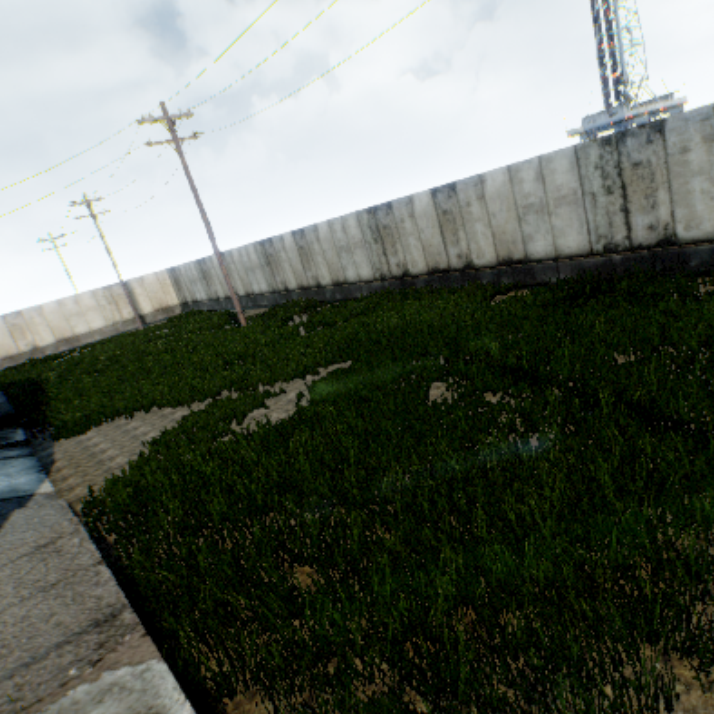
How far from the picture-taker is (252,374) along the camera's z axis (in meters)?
16.7

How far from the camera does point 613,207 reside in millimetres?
15172

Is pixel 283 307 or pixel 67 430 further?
pixel 283 307

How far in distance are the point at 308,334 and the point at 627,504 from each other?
16.4 m

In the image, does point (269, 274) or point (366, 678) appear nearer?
point (366, 678)

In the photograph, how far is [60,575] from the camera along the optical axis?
22.4 ft

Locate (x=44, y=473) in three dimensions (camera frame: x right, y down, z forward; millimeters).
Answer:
(-7209, 2789, 14089)

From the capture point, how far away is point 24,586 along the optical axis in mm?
6842

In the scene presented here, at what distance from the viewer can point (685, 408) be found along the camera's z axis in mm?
7493

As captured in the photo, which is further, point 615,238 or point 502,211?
point 502,211

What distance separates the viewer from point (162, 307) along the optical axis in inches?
1952

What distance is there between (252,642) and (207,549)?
2.68m

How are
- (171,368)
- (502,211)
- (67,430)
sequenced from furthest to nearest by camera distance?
(171,368) → (502,211) → (67,430)

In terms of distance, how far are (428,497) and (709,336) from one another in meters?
5.99

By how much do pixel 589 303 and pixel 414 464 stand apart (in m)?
7.80

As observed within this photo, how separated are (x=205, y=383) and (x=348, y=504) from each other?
11123mm

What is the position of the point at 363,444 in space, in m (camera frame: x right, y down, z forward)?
(0.12, 1.37, 8.81)

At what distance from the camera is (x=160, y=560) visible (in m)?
7.80

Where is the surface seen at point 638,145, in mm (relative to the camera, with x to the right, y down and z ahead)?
(6923, -5117, 14114)

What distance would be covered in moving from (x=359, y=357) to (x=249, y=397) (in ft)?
10.1

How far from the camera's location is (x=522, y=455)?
7.31 m

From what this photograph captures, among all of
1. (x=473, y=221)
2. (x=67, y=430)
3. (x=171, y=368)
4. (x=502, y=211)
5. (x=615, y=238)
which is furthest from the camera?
(x=171, y=368)

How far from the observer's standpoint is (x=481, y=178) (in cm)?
1865
